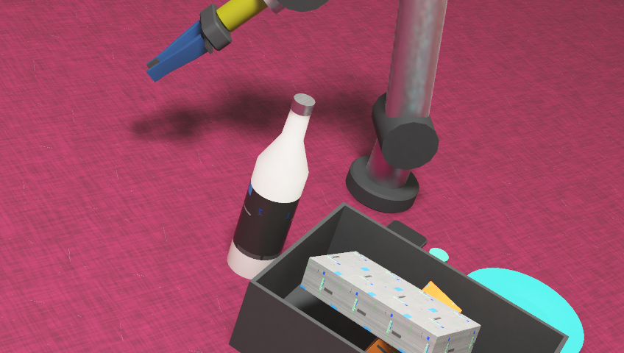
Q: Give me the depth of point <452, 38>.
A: 2.43 metres from the camera.
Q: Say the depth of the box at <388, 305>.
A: 1.36 metres from the camera.
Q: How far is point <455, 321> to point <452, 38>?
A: 1.17 metres
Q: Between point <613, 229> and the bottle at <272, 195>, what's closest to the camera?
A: Going with the bottle at <272, 195>.
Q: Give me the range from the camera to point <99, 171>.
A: That's 1.67 metres.
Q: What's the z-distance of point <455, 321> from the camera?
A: Its depth is about 1.38 metres.
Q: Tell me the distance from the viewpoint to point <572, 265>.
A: I'd estimate 1.82 metres.
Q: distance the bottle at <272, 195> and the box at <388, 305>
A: Straight line: 0.24 metres.
